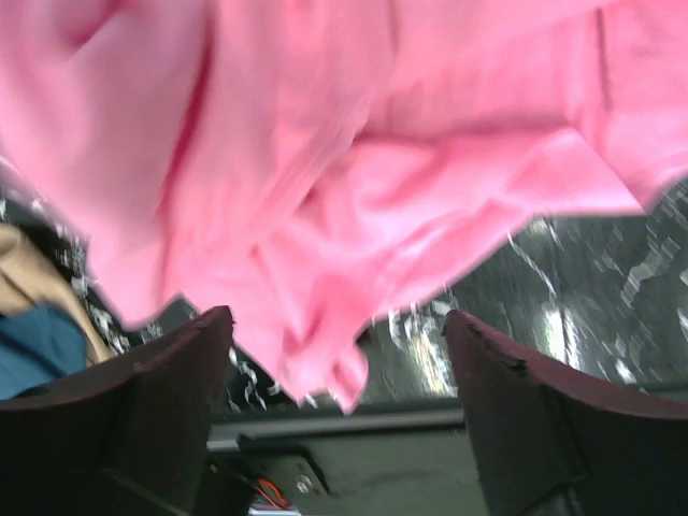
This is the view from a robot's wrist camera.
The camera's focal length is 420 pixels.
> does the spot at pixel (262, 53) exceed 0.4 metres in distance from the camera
No
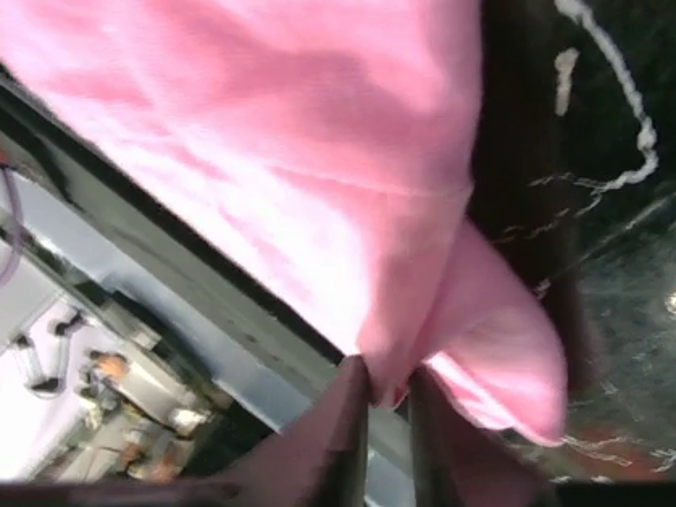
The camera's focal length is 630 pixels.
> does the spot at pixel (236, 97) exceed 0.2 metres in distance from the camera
No
